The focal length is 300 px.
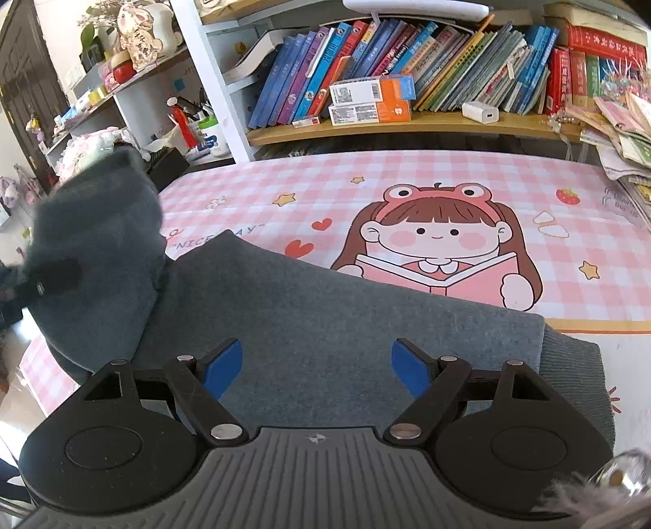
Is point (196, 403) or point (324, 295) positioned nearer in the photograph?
point (196, 403)

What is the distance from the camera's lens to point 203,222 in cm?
45.2

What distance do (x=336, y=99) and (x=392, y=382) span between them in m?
0.465

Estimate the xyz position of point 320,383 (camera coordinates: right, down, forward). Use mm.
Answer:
(3, 78, 204)

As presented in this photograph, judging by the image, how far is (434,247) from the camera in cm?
28.6

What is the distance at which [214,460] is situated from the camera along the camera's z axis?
0.047 m

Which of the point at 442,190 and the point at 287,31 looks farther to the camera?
the point at 287,31

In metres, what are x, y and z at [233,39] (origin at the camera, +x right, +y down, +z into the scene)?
(-0.189, -0.531, 0.525)

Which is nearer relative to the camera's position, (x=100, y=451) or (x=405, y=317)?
(x=100, y=451)

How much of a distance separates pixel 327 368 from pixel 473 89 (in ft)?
1.662

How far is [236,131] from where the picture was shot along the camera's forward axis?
0.550 m

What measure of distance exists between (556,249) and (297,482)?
12.60 inches

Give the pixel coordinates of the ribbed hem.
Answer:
(570,366)

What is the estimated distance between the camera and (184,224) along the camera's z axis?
1.537 feet

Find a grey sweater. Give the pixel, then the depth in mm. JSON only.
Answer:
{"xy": [326, 318], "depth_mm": 237}

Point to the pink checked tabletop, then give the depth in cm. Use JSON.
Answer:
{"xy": [407, 178], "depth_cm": 39.2}

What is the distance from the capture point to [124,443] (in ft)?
0.149

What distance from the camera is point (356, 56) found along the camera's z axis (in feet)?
1.467

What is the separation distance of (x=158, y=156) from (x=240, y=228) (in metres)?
0.462

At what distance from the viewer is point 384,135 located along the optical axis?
513 mm
